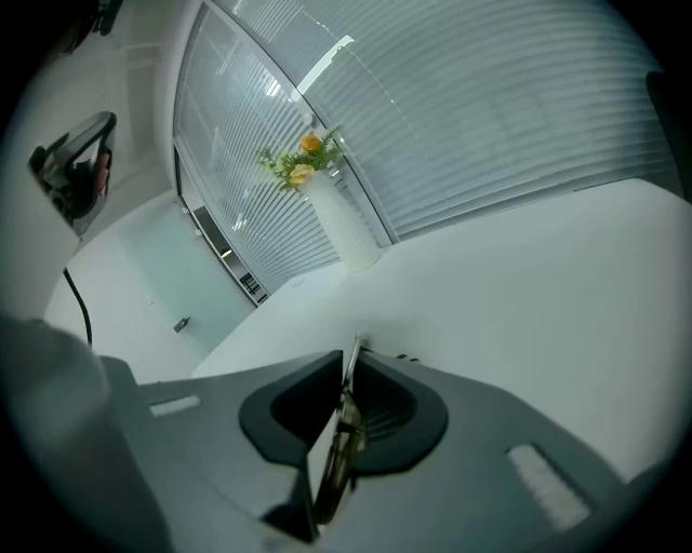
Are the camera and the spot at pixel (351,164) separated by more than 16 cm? Yep.
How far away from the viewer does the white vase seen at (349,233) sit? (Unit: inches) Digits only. 14.1
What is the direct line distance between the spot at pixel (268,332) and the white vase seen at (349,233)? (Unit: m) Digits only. 0.324
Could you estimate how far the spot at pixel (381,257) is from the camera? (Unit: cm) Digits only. 38.8
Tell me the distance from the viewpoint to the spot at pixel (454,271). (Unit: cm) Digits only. 20.5
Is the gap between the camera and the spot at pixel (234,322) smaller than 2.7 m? Yep.
